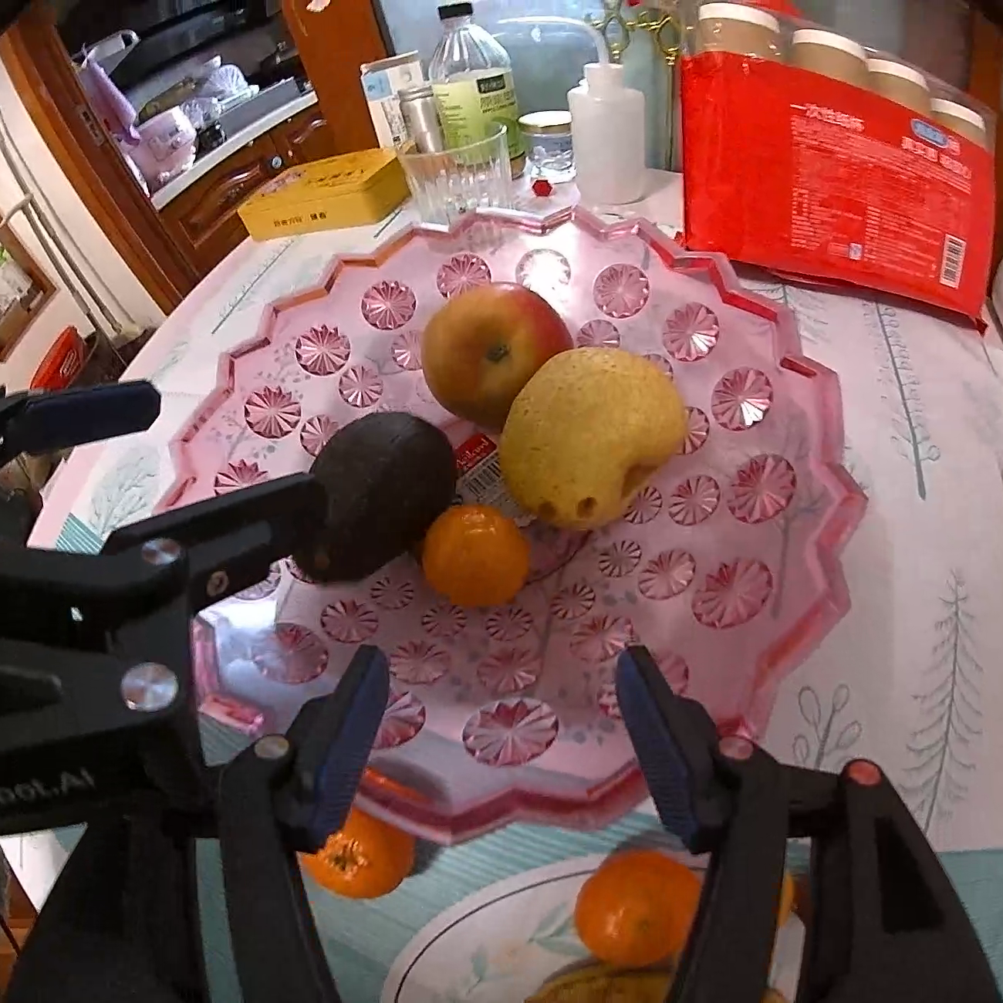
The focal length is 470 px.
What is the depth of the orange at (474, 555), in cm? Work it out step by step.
True span ≈ 3.9 cm
Edges: (422, 555), (528, 555)
Span in the image = 528 - 422 = 106 px
Depth = focal length × true span / span in the image = 470 × 3.9 / 106 = 17.3 cm
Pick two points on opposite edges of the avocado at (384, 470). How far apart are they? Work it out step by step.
True span ≈ 6.6 cm
Edges: (362, 578), (396, 412)
Span in the image = √((396 - 362)² + (578 - 412)²) = 169 px
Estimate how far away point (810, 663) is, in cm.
16.5
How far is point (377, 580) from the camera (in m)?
0.20
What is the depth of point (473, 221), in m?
0.22
